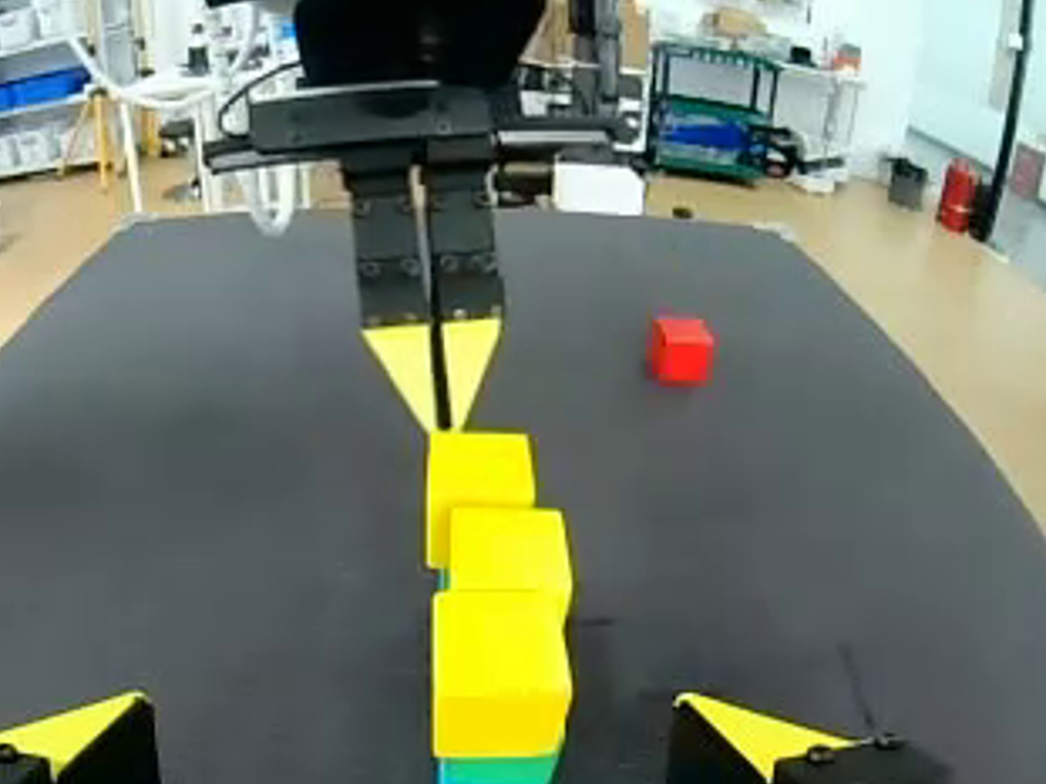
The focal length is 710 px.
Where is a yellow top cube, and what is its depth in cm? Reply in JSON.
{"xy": [502, 550], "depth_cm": 18.1}
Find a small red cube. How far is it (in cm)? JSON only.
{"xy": [681, 348], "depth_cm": 40.3}
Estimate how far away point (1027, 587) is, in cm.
26.7
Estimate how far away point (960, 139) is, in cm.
329.5
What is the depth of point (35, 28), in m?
3.30
